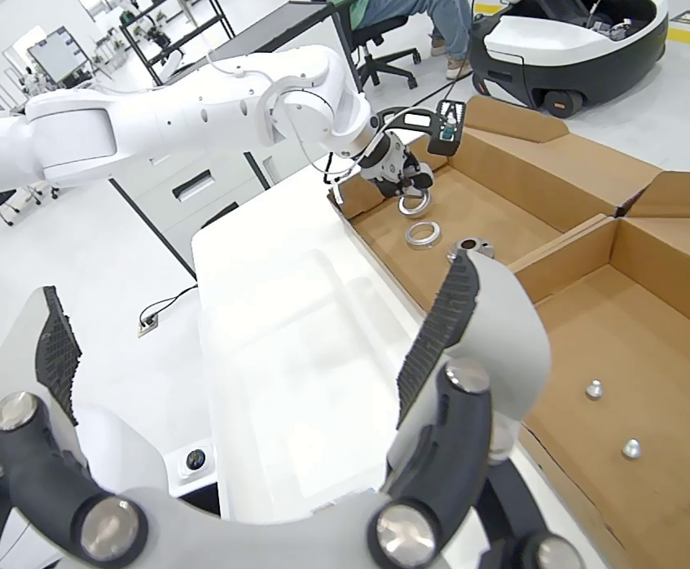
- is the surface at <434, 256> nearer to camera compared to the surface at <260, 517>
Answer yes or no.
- No
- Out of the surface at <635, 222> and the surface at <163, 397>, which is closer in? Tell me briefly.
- Should be the surface at <635, 222>.
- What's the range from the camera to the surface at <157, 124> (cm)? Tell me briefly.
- 40.4 cm, roughly.
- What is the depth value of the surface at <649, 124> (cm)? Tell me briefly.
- It's roughly 159.5 cm from the lens.
